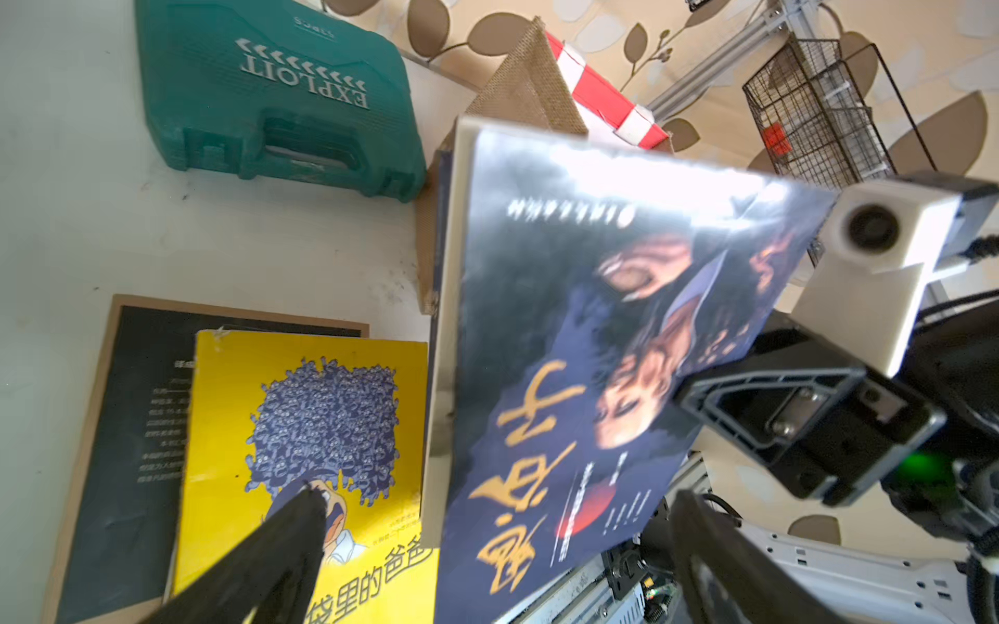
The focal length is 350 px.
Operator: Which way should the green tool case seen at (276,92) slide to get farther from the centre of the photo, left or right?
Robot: left
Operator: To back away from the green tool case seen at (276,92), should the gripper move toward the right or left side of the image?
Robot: right
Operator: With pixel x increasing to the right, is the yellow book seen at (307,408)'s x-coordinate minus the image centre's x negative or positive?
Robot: negative
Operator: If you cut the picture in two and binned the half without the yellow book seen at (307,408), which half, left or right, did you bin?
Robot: right
